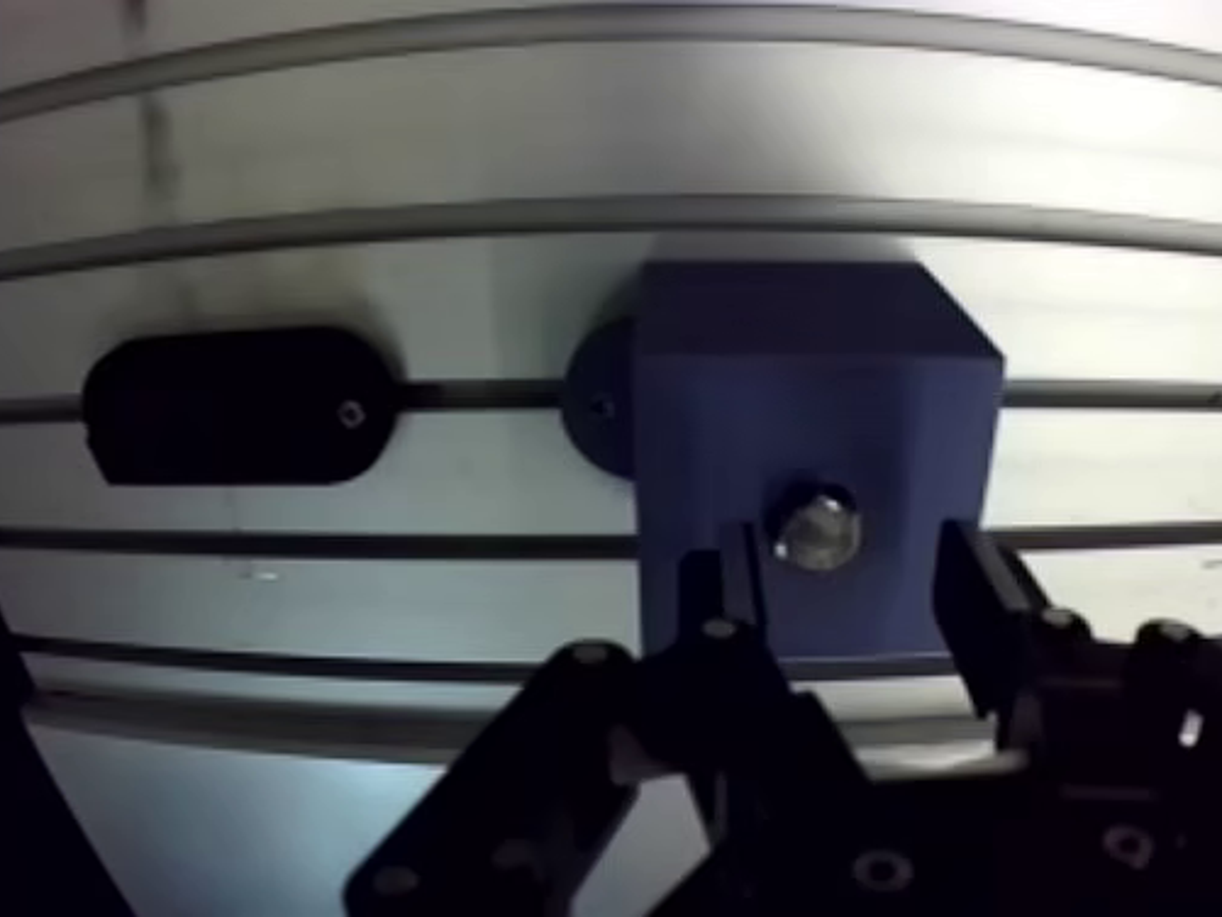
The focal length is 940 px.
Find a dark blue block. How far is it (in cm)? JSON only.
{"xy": [818, 371], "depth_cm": 17.3}
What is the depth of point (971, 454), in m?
0.178
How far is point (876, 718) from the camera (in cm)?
31.5
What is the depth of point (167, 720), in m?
0.308
